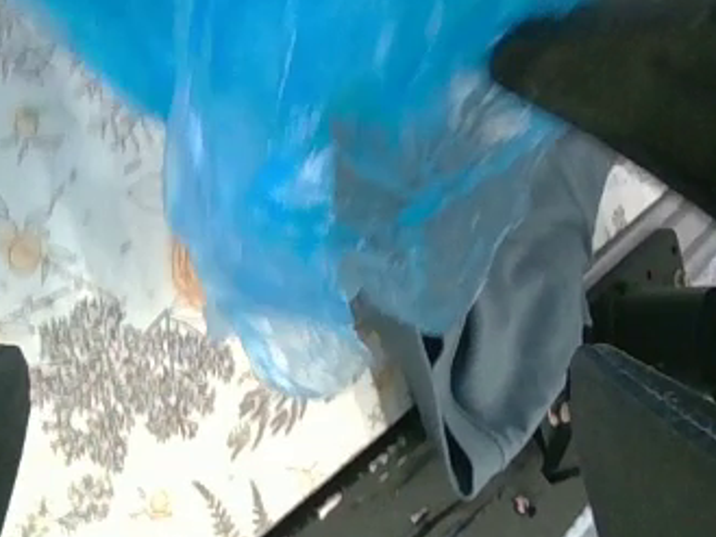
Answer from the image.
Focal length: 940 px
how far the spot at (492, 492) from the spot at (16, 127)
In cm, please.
It's about 29.9 cm.
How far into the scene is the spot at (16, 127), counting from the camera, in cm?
Around 29.7 cm.
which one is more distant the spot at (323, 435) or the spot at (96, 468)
The spot at (323, 435) is further away.
